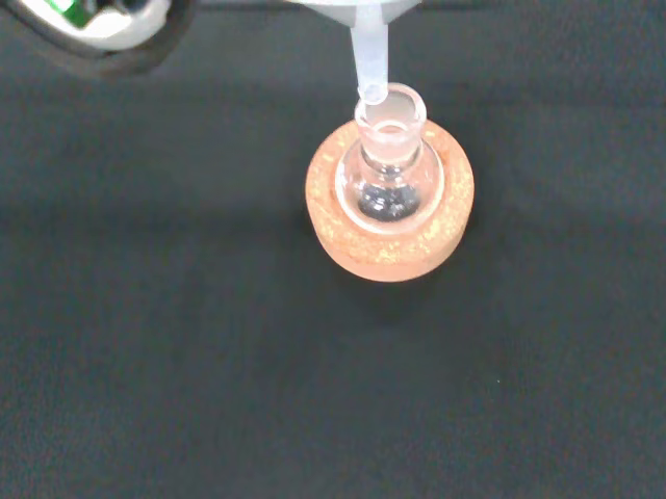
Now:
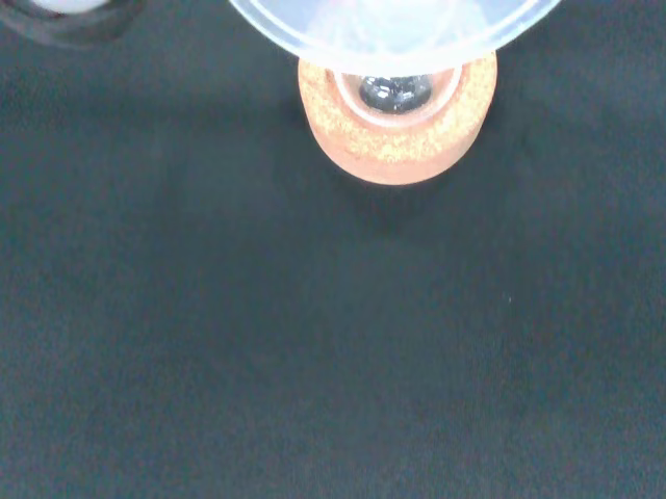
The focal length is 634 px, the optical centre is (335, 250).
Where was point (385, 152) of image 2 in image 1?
[382, 255]
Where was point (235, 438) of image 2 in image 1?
out of view
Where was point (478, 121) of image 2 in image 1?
[460, 228]
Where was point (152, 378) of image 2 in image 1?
[177, 464]
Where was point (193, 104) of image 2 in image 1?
[213, 215]
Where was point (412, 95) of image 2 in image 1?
[403, 207]
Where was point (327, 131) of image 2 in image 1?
[331, 239]
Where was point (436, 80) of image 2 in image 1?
[423, 195]
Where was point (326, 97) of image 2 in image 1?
[329, 210]
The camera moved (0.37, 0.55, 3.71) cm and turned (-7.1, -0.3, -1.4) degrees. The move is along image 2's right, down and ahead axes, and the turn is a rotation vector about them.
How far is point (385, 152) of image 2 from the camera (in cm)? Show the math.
Match in image 1: (382, 255)
Lens distortion: small
Without the rotation = (382, 255) rotated by (7.1, 0.3, 1.4) degrees = (386, 177)
Parallax in y = 177 − 152 = 25 px
Pixels from centre = 177 − 250 = -73 px
Depth = (focal length × move down − pixels from centre × move ahead) / parallax = (634 × 0.55 − (-73) × 3.71) / 25 = (348.7 − (-270.83)) / 25 = 619.53 / 25 = 24.8 cm
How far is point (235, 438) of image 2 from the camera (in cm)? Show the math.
Match in image 1: out of view, so can't triangulate
Estimated depth ≈ 25.7 cm
